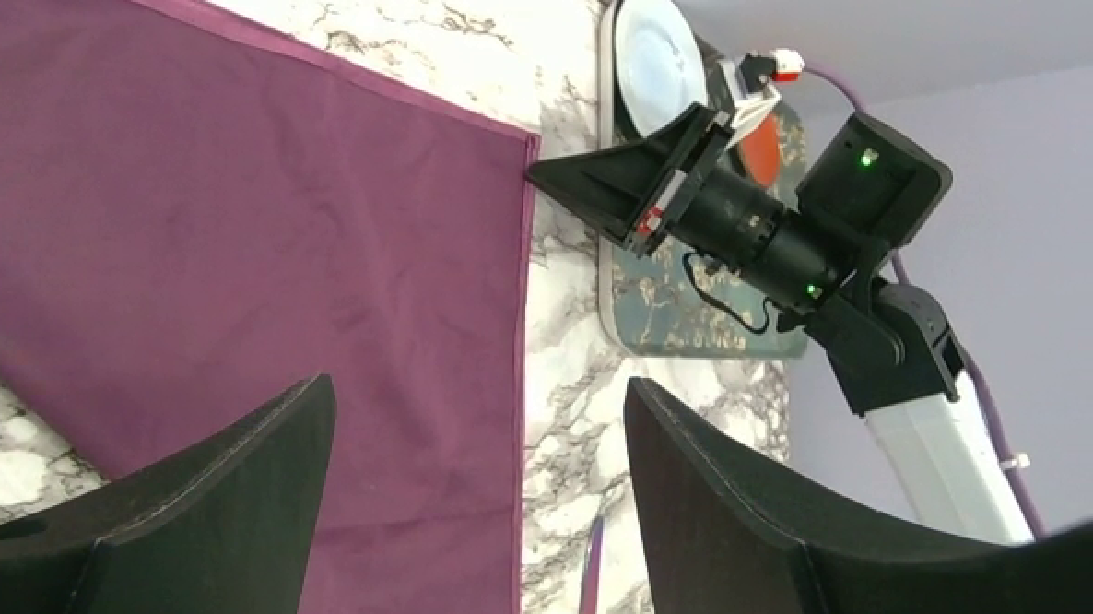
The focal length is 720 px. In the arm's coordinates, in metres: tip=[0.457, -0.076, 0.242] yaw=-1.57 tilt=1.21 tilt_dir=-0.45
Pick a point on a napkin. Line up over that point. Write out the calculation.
Napkin: pixel (225, 257)
Where the gripper would land: (86, 390)
Gap right in the picture ≈ 0.057 m
Gap up in the picture ≈ 0.062 m
Picture right, in the arm's axes = (cos(yaw), sin(yaw)) = (cos(-1.57), sin(-1.57)) = (0.001, -1.000)
Picture up, in the arm's axes = (-sin(yaw), cos(yaw)) = (1.000, 0.001)
Move = gap right · picture right + gap up · picture up = 0.057 · (0.001, -1.000) + 0.062 · (1.000, 0.001) = (0.062, -0.057) m
Target = tip + move = (0.457, -0.076) + (0.062, -0.057) = (0.519, -0.133) m
Distance to move = √(0.062² + (-0.057)²) = 0.084 m
Lined up before moving (within 0.02 m)? 0.084 ≥ 0.02, so no
